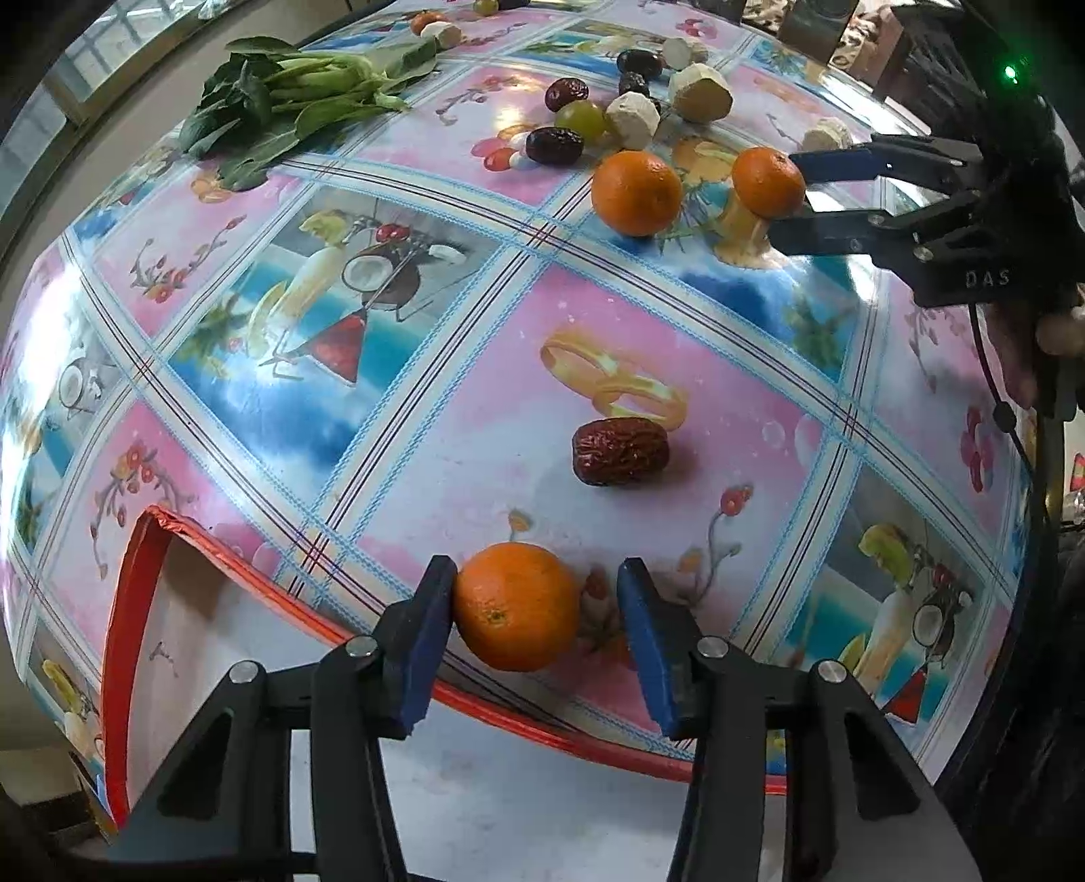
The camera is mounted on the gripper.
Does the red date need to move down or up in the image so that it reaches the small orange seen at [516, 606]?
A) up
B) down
B)
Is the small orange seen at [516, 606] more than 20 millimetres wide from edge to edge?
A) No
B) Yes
B)
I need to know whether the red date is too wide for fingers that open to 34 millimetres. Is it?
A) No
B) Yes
A)
